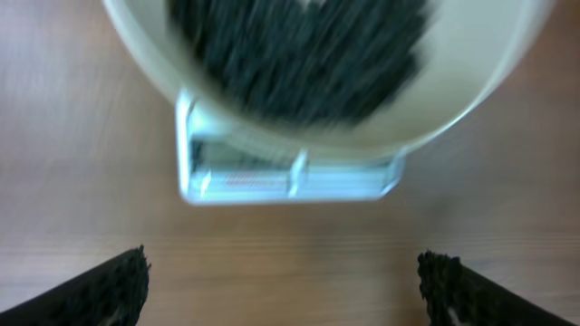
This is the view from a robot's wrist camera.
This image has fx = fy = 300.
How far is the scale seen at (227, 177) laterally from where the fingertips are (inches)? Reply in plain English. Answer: To be in line with the scale seen at (227, 177), the fingertips should slide 1.6 inches to the left.
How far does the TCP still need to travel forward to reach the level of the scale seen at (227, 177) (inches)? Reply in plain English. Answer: Ignoring sideways offset, the scale seen at (227, 177) is ahead of the fingertips along the tool axis by 3.8 inches.
